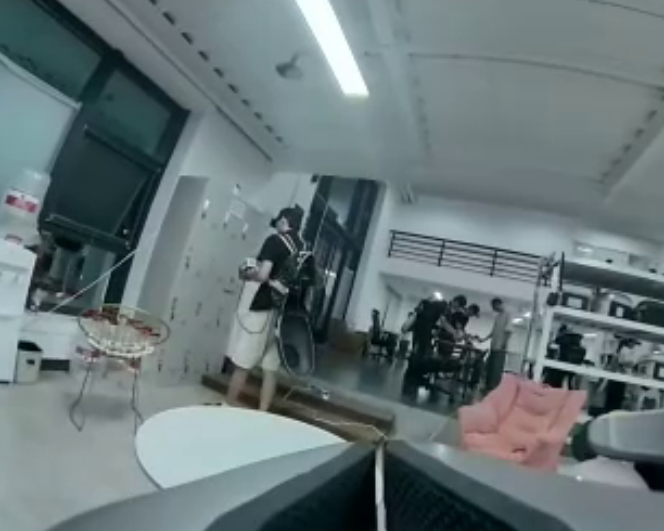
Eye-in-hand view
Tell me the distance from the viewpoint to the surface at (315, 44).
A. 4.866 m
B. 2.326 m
B
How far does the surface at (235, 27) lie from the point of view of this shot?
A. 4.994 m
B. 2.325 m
B
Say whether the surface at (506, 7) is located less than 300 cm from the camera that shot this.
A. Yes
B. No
A
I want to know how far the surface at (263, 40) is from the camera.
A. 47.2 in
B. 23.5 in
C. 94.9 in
C
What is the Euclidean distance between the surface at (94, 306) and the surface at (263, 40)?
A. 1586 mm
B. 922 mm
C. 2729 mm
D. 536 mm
C
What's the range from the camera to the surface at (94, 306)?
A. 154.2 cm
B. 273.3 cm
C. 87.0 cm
B
